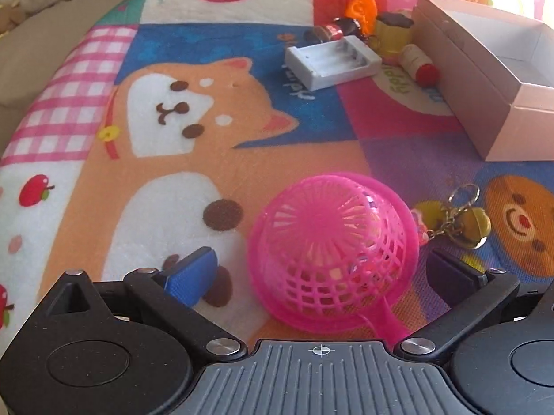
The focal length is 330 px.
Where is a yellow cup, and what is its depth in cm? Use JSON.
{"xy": [392, 34], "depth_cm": 28.7}
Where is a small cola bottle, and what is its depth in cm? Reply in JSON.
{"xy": [332, 31], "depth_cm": 29.3}
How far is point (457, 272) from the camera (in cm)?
10.5
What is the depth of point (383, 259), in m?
0.11
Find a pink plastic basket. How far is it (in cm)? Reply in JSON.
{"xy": [332, 250], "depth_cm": 11.2}
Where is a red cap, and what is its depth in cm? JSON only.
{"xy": [426, 75], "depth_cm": 27.0}
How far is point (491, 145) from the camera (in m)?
0.21
